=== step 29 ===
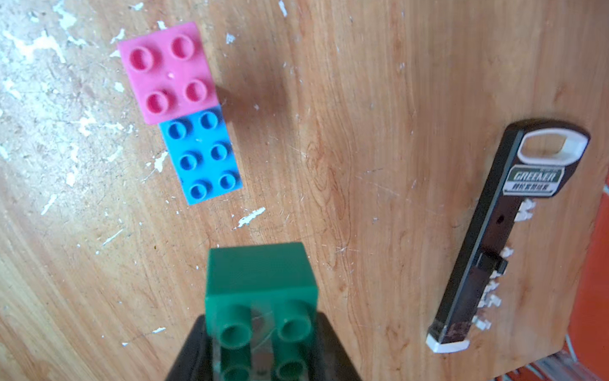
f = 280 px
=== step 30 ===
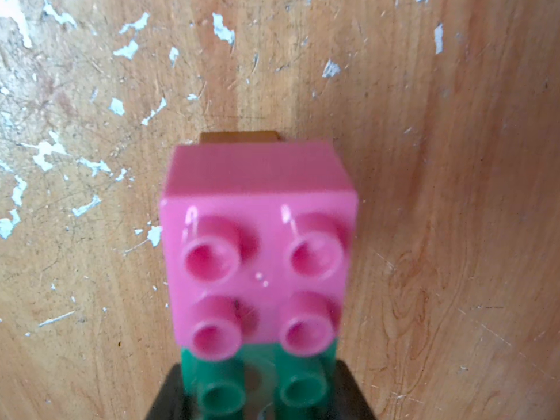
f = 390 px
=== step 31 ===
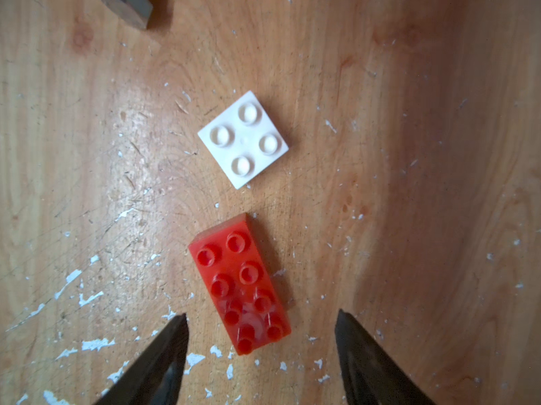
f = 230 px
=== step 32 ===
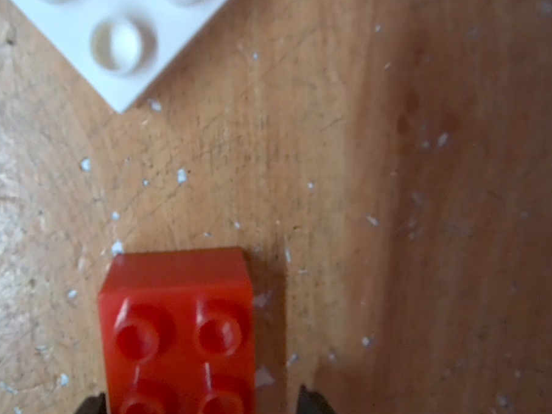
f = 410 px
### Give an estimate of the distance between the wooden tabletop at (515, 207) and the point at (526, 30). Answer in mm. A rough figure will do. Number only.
39

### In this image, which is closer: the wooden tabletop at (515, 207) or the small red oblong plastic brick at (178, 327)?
small red oblong plastic brick

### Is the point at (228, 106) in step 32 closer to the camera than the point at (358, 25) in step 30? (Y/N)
Y

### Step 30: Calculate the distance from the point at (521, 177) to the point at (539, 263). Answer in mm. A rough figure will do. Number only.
58

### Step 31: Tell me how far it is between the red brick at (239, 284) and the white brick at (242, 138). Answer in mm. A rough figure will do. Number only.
69

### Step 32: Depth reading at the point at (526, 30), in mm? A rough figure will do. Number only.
102

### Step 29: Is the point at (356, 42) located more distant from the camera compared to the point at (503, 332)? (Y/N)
N

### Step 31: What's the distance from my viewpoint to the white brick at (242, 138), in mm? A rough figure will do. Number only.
108

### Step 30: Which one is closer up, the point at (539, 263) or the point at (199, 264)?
point at (199, 264)

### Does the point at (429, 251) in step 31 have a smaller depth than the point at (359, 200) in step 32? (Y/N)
N

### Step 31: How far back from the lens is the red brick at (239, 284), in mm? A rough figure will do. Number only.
118

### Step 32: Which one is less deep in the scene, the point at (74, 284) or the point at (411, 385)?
point at (74, 284)

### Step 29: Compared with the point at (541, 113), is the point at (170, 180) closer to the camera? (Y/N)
Y

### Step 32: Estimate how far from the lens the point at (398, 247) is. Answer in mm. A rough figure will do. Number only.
110

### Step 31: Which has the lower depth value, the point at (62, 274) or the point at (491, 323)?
point at (62, 274)

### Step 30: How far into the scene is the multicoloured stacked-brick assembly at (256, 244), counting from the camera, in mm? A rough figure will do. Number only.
65

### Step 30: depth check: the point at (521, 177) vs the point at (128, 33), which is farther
point at (521, 177)

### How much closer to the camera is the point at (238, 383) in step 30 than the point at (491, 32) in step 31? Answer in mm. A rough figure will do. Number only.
51

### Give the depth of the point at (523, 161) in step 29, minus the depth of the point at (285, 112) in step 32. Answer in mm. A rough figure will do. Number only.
218

